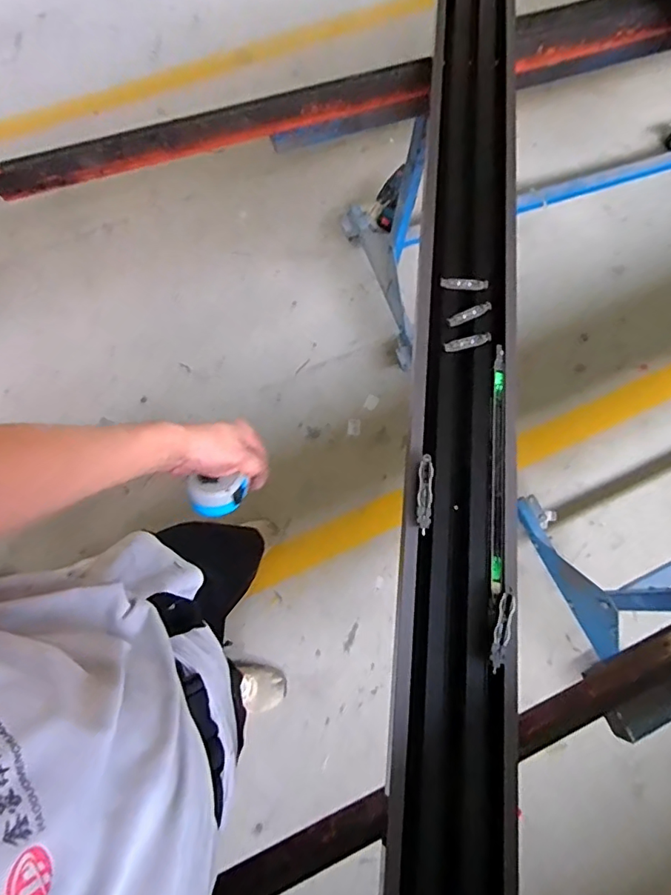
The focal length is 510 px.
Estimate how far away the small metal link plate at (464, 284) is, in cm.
73.2
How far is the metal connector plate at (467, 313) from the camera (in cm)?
72.0
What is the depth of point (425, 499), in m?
0.621
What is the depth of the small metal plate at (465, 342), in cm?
70.9
